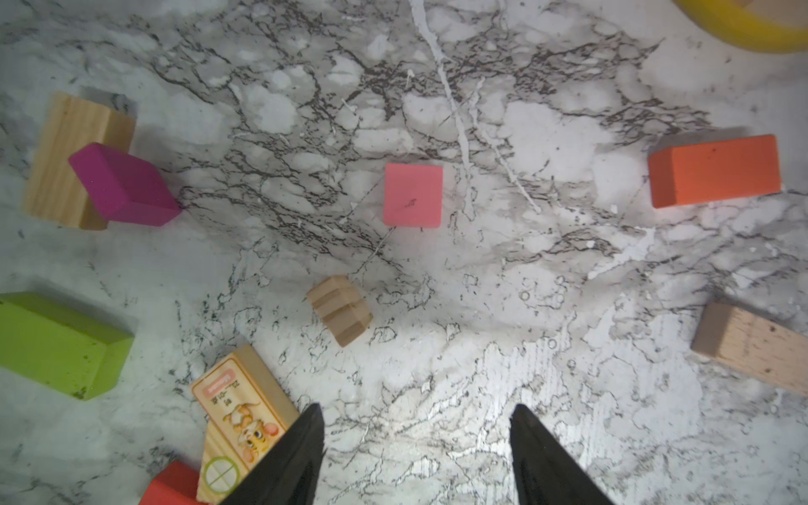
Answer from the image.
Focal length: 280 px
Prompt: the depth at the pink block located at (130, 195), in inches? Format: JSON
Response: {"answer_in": 5.1}

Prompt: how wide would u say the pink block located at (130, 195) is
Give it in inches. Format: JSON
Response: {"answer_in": 1.3}

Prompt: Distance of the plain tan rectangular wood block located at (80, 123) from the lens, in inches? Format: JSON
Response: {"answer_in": 5.6}

